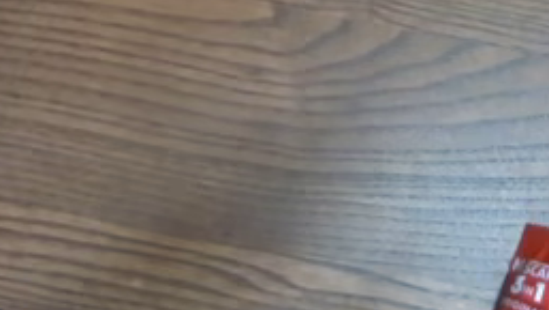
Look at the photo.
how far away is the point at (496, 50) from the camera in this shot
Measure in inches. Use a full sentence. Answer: The point at (496, 50) appears at a camera distance of 13 inches.
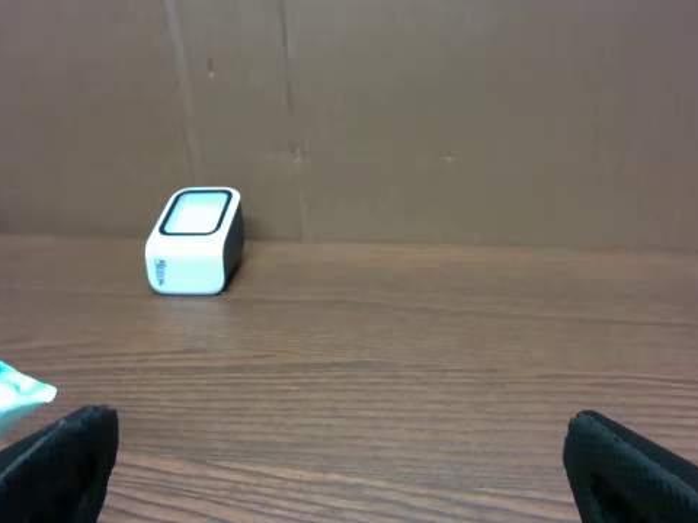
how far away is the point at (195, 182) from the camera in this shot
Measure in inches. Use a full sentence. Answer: The point at (195, 182) appears at a camera distance of 26 inches.
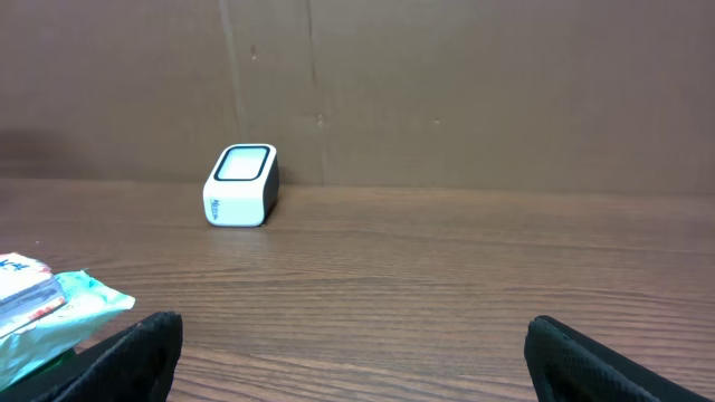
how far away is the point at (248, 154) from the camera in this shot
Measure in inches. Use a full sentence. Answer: The point at (248, 154) appears at a camera distance of 22 inches.
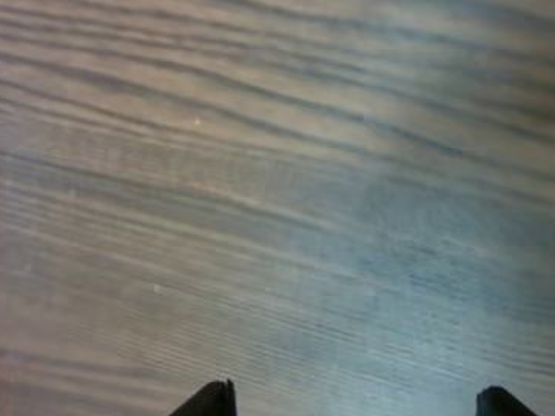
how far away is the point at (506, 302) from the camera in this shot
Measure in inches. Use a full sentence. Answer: The point at (506, 302) appears at a camera distance of 6 inches.
